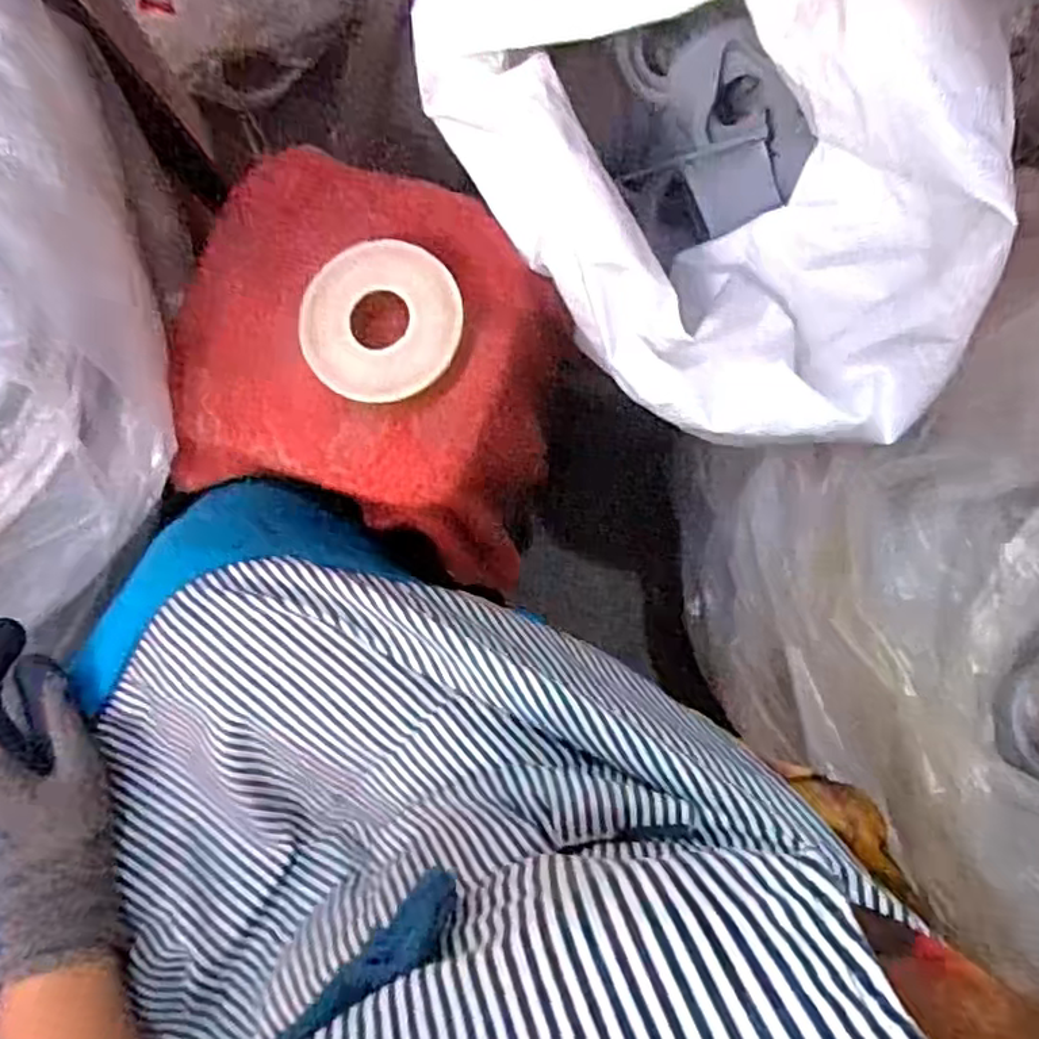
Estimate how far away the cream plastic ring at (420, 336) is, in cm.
50.3
